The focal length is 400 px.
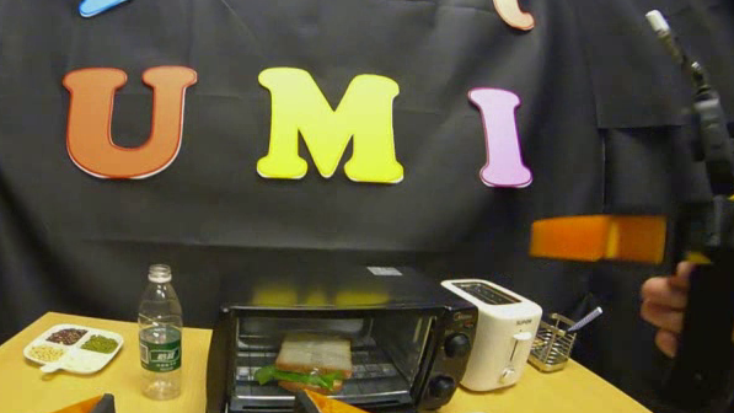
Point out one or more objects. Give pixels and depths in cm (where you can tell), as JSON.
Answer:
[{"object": "water bottle", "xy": [159, 332]}, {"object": "open electric oven", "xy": [336, 343], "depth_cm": 54.4}]

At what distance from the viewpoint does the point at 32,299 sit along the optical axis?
0.647 meters

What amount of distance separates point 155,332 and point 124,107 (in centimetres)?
59.3

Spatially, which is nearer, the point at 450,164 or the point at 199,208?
the point at 199,208

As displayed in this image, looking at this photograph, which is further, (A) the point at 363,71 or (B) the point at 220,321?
(A) the point at 363,71

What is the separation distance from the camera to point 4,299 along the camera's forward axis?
60.8 cm

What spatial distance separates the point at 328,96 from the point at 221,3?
0.371m

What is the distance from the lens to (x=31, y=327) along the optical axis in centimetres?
51.2

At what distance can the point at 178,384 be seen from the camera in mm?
451

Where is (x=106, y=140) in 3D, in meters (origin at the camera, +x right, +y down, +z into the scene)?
(-0.549, -0.177, 0.704)

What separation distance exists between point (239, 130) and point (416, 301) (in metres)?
0.577

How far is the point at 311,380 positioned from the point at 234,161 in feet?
1.835

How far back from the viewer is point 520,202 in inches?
40.81

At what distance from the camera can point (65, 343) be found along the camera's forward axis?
47.5 cm

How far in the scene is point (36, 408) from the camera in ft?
1.009

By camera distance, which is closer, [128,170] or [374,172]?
[128,170]

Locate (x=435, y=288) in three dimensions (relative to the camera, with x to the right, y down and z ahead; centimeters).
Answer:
(10.7, 13.0, 56.5)

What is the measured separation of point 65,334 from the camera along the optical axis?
502 millimetres
